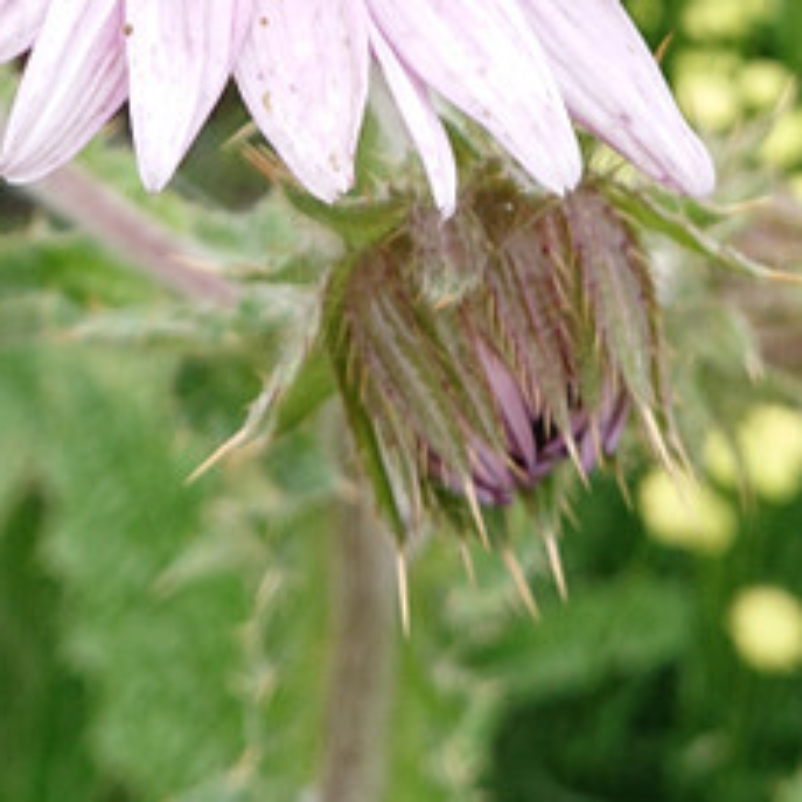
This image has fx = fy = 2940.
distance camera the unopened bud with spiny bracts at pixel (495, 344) 5.8 inches.
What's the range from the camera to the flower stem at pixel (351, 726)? 7.4 inches.
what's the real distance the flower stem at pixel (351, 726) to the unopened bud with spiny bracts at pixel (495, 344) 2.0 inches.
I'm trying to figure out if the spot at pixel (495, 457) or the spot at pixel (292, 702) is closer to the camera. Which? The spot at pixel (495, 457).
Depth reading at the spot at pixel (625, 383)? 5.8 inches.
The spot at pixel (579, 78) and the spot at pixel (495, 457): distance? 0.8 inches.
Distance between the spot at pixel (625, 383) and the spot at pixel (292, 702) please 2.2 inches.
